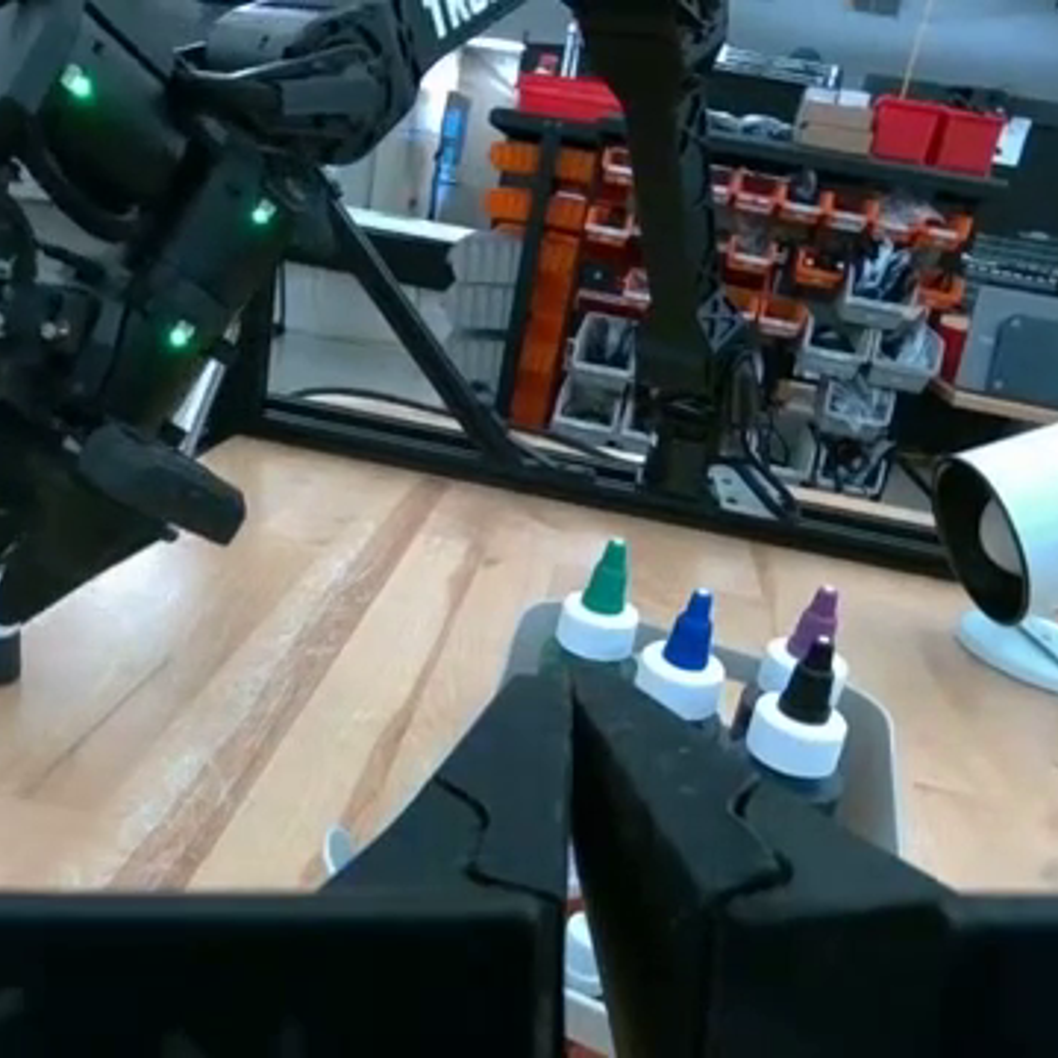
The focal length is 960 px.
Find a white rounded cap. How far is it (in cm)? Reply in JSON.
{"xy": [797, 747], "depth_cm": 27.9}
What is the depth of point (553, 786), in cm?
7.4
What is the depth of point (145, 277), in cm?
35.5
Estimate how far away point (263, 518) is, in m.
0.62
